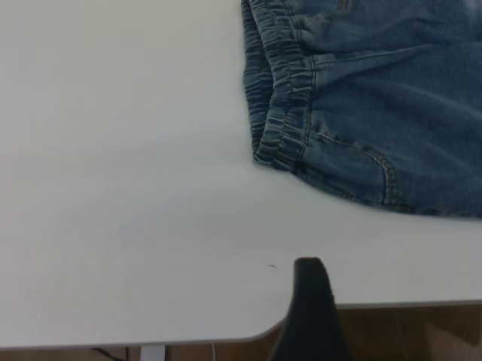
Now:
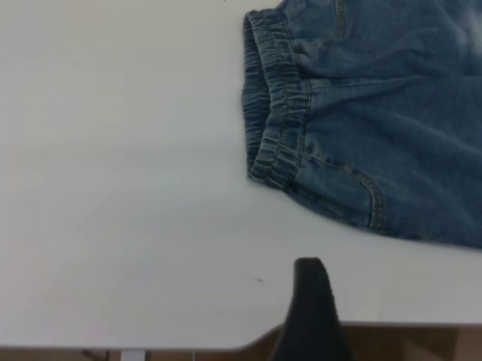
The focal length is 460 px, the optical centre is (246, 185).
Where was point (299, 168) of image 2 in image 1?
[306, 148]
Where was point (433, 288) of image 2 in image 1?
[455, 264]
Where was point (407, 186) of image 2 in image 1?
[421, 159]
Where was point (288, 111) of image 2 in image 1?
[292, 90]
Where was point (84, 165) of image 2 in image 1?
[86, 158]
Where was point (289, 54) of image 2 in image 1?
[290, 31]
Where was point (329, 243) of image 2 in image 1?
[342, 223]
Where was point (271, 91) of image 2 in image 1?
[273, 70]
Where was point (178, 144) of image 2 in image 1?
[181, 131]
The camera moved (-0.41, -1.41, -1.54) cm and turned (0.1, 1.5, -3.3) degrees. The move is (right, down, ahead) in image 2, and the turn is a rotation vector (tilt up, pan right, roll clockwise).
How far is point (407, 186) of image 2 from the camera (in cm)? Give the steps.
Match in image 1: (421, 159)
Lens distortion: small
Corrected for the turn = (421, 159) rotated by (-0.1, -1.5, 3.3) degrees = (409, 170)
Shift in y = 170 - 186 = -16 px
Pixels from centre = 170 - 185 = -15 px
Depth = (focal length * move down - pixels from centre * move ahead) / shift = (460 * (-1.41) - (-15) * (-1.54)) / (-16) = (-648.6 - 23.1) / (-16) = -671.7 / (-16) = 42.0 cm
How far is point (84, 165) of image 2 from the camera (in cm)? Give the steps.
Match in image 1: (86, 158)
Lens distortion: small
Corrected for the turn = (86, 158) rotated by (-0.1, -1.5, 3.3) degrees = (74, 149)
Shift in y = 149 - 165 = -16 px
Pixels from centre = 149 - 185 = -36 px
Depth = (focal length * move down - pixels from centre * move ahead) / shift = (460 * (-1.41) - (-36) * (-1.54)) / (-16) = (-648.6 - 55.44) / (-16) = -704.04 / (-16) = 44.0 cm
